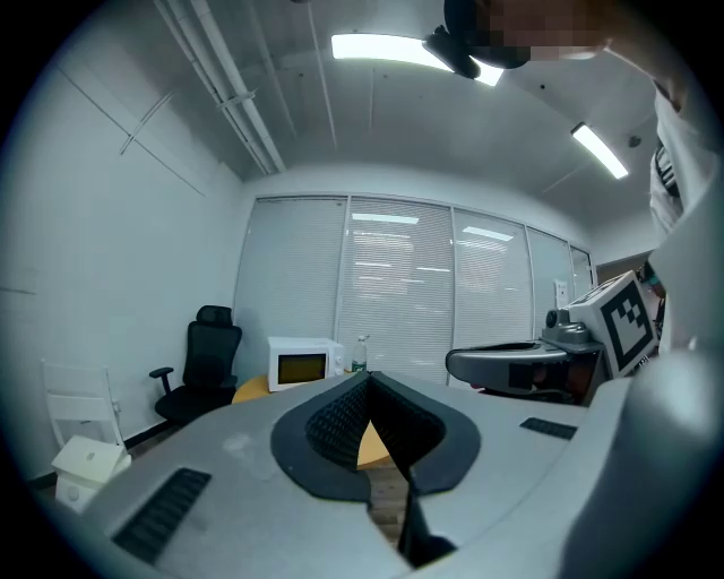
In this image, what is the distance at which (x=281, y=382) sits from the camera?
774mm

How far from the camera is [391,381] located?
90mm

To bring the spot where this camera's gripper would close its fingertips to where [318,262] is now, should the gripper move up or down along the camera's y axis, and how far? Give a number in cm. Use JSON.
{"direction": "up", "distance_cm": 29.9}

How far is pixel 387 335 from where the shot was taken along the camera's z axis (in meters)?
1.464

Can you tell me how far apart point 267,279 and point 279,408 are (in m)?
1.737

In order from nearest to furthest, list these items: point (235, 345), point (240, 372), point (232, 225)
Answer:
1. point (235, 345)
2. point (240, 372)
3. point (232, 225)

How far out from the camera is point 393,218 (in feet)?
5.267

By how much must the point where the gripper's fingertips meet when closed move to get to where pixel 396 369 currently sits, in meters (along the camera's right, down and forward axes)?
(0.270, 0.661, 1.315)

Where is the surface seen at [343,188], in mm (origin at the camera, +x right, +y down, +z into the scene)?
(-228, -1057, 1626)

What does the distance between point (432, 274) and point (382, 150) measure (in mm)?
1552

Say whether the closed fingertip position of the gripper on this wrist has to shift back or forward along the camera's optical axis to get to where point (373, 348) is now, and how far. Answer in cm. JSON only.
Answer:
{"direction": "forward", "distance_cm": 133.8}

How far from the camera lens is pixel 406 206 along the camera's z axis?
5.329 feet

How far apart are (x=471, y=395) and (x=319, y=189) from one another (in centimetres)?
198.6

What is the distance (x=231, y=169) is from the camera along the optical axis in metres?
1.380

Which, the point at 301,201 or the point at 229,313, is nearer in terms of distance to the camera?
the point at 229,313

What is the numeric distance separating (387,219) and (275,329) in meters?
1.507

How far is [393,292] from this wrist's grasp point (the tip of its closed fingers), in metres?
1.425

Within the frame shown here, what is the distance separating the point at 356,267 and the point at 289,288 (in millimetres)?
668

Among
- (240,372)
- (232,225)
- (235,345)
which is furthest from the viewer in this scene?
(232,225)

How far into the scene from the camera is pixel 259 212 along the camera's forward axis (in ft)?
5.318

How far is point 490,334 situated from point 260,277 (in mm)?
2349

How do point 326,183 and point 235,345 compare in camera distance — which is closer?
point 235,345

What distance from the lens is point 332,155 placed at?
1673 millimetres

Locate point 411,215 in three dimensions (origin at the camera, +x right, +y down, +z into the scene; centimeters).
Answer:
(46.3, -74.5, 161.2)

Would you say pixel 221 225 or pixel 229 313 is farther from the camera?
pixel 221 225

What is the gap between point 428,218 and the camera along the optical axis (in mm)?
1608

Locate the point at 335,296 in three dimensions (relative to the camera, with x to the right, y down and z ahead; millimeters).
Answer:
(-266, 69, 1511)
